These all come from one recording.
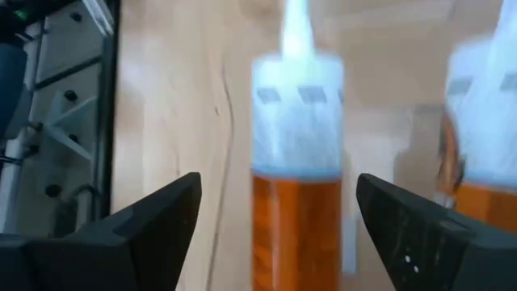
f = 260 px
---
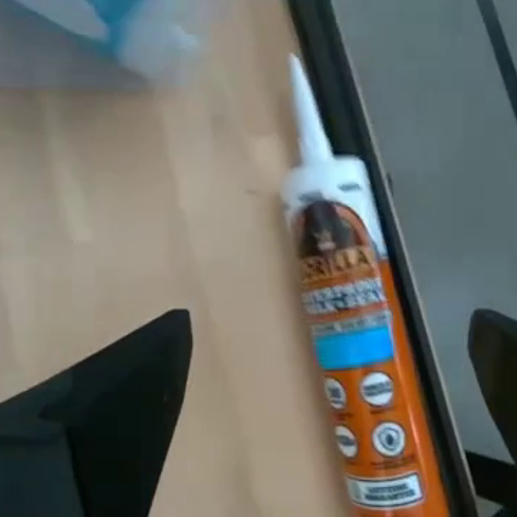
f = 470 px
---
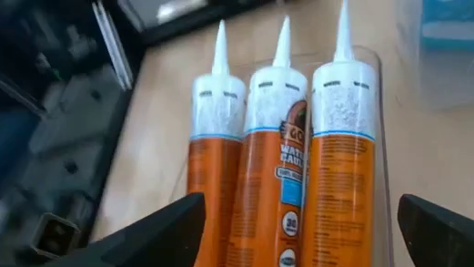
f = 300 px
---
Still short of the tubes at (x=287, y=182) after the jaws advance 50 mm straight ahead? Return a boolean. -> true
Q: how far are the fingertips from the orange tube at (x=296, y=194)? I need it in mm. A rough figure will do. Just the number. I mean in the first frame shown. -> 6
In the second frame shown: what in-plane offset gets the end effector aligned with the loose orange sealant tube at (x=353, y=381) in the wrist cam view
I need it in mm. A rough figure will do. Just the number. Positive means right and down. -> 26, 81
